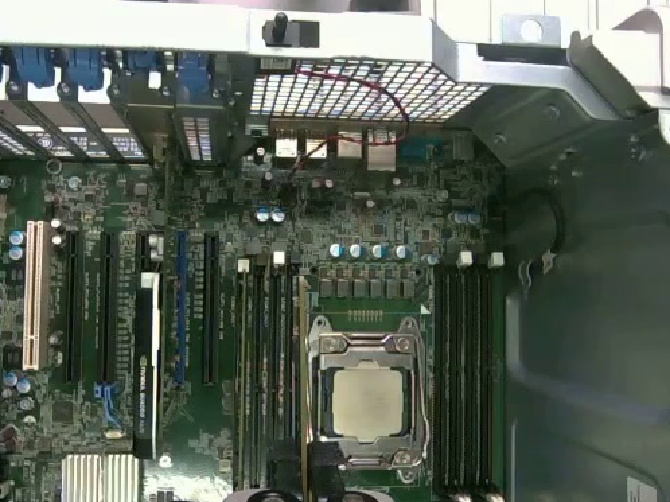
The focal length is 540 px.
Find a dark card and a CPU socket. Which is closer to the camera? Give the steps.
Dark card: pixel (147, 361), depth ≈ 25.2 cm
CPU socket: pixel (365, 401), depth ≈ 32.2 cm
Compare the depths: 25.2 < 32.2
Answer: dark card
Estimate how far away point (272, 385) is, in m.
0.323
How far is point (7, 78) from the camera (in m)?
0.213
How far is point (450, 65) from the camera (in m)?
0.197
